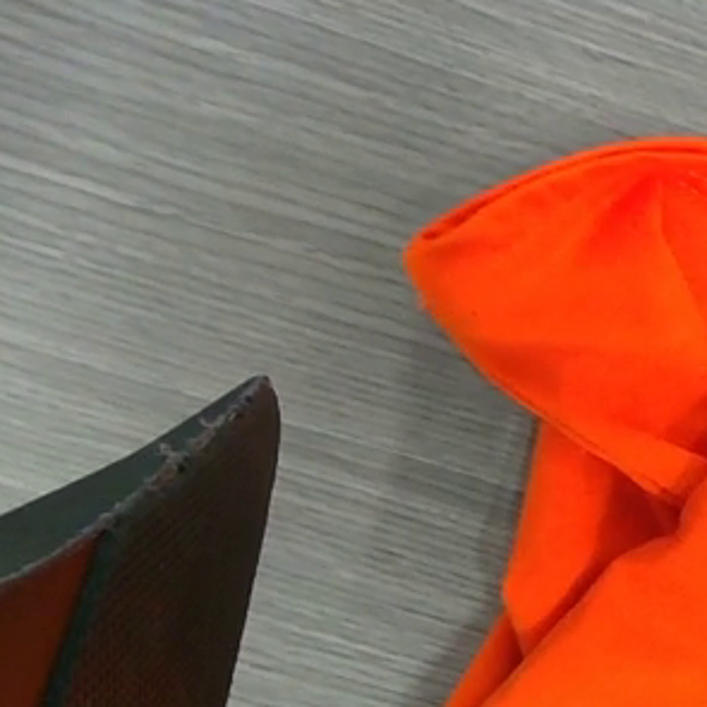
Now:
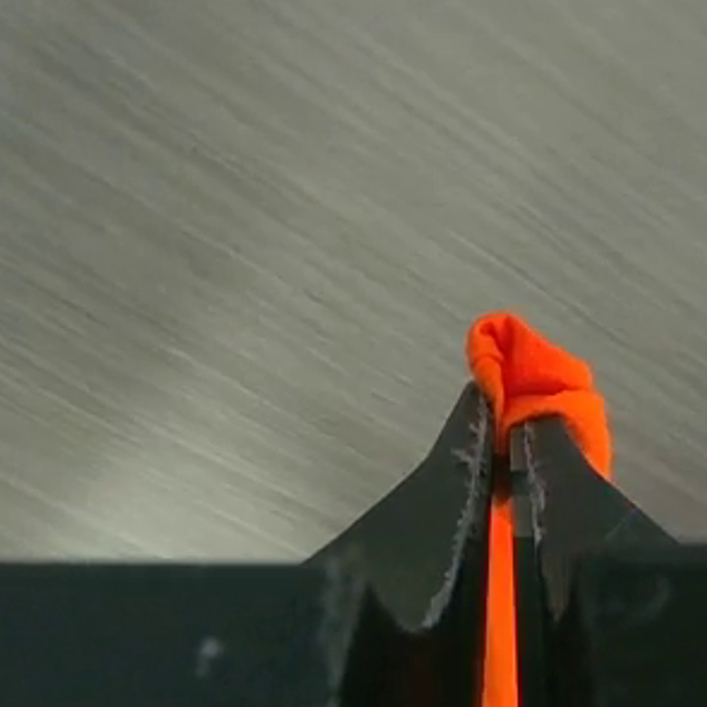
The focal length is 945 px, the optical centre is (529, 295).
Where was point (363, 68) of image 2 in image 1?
out of view
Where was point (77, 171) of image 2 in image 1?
out of view
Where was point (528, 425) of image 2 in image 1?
on the gripper
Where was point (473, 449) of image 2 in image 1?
on the gripper
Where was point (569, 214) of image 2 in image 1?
out of view
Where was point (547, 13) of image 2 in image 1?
out of view
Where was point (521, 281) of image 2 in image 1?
out of view
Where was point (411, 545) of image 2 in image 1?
on the gripper
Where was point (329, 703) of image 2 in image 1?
on the gripper
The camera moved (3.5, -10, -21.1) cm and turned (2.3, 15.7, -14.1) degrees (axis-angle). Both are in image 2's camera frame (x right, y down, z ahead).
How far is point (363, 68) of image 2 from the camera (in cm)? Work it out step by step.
In image 1: out of view, so can't triangulate
Estimated depth ≈ 44.1 cm
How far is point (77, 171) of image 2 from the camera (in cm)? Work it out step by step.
In image 1: out of view, so can't triangulate
Estimated depth ≈ 38.9 cm
